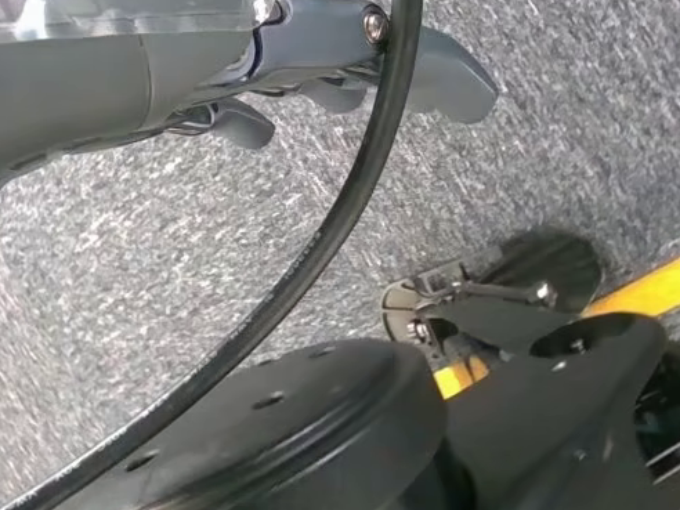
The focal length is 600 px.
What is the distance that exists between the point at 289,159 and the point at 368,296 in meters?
0.192

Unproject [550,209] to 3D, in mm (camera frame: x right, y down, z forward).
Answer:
(221, -48, 629)

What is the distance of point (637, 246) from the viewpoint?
1.994 feet

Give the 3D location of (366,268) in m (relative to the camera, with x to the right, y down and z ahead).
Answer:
(0.032, 0.017, 0.723)

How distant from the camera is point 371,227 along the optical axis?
0.708 m

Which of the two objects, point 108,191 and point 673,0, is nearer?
point 673,0

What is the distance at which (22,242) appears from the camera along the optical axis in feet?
2.943

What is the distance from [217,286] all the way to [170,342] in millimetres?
123

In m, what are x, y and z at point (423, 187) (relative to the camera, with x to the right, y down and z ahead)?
(0.094, -0.076, 0.674)

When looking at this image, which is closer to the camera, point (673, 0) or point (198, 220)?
point (673, 0)

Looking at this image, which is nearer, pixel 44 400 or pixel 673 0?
pixel 673 0

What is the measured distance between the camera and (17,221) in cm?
89.0

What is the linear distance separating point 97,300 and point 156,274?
118 millimetres

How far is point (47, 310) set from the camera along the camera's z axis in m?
0.916

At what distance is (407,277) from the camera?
0.707 meters

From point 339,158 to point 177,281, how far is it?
296 millimetres

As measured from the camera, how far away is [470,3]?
0.610 metres

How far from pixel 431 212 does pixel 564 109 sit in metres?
0.174

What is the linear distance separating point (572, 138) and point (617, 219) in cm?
9.3

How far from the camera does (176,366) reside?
34.00 inches

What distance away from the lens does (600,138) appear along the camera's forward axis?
596mm
